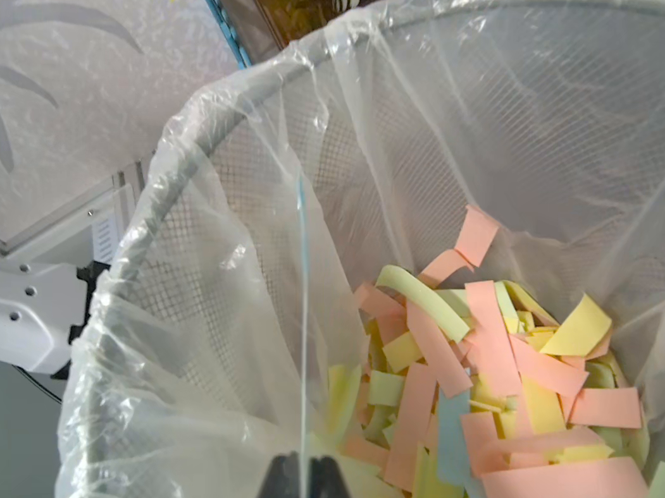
left shift needed to align gripper with the lined waste bin located at (529, 2)? Nope.
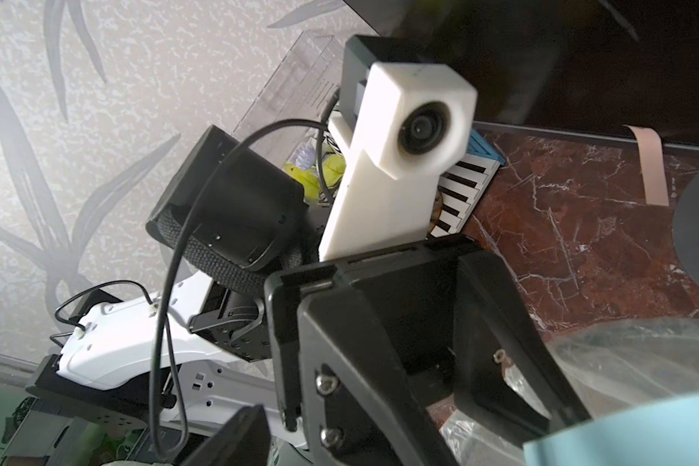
left shift needed to align gripper with the pinkish sticky note located at (649, 164)? Nope.
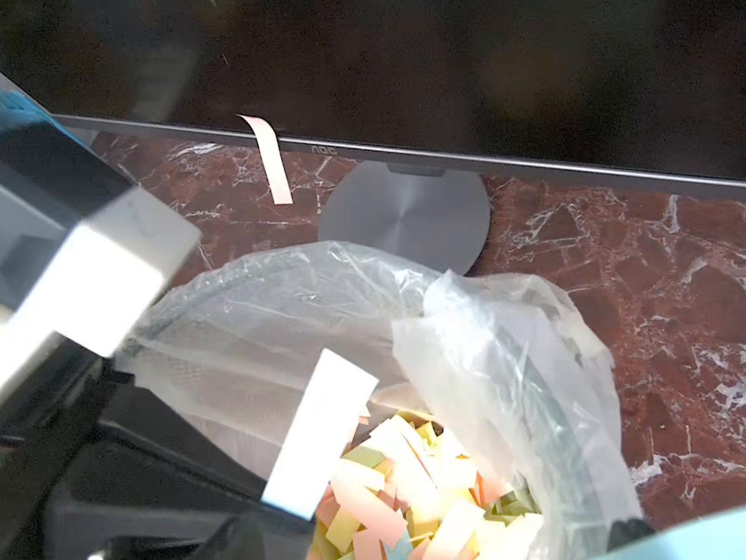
left shift needed to align gripper with the pink sticky note located at (270, 166)? Yep.
